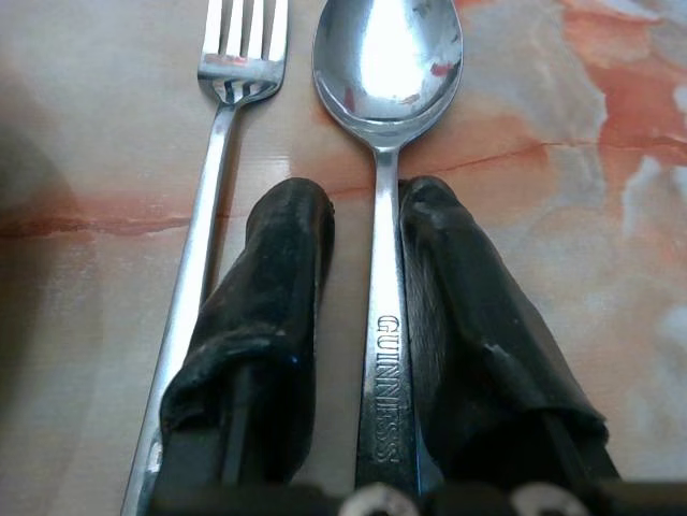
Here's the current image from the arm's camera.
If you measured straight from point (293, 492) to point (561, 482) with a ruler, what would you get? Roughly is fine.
6 cm

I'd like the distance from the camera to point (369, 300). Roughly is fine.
9 cm

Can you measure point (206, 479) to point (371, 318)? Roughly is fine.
5 cm

